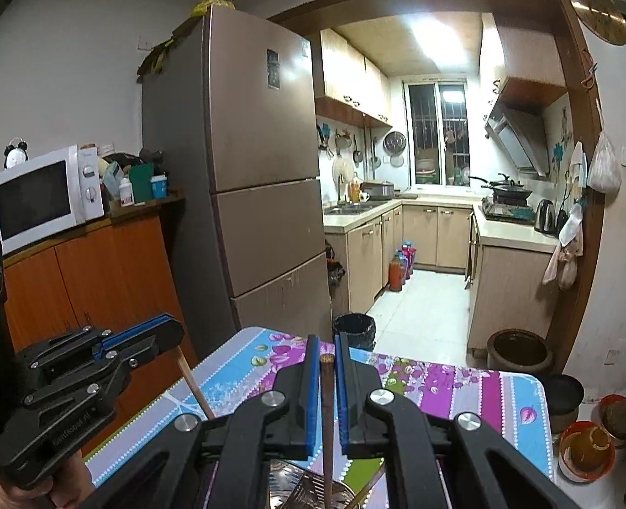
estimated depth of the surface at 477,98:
2.5 m
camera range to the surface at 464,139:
2.8 m
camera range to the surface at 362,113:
2.3 m
